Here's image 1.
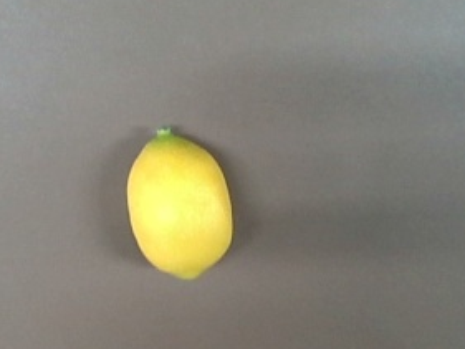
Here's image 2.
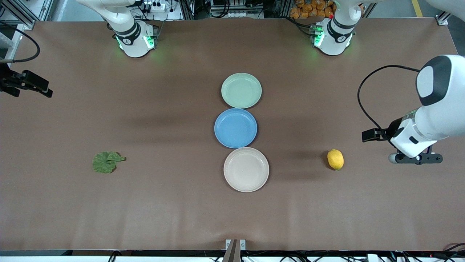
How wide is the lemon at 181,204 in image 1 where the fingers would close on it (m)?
Around 0.063 metres.
